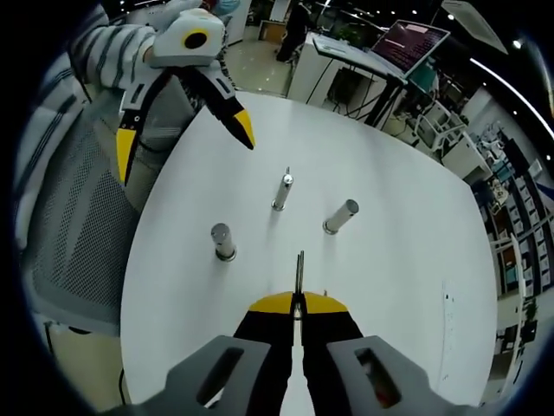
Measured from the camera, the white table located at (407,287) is 9.9 in away.
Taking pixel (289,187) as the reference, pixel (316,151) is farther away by 4.9 in.
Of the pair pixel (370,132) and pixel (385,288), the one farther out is pixel (370,132).
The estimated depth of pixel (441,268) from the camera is 11.5 in.
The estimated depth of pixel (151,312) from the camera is 6.0 in.
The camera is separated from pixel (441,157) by 95.2 in.
